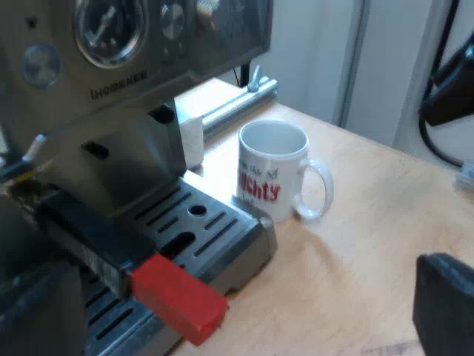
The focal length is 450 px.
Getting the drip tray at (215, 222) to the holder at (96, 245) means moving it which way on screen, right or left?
left
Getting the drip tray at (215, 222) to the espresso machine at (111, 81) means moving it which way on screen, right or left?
left
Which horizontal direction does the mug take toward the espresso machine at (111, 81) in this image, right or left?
left
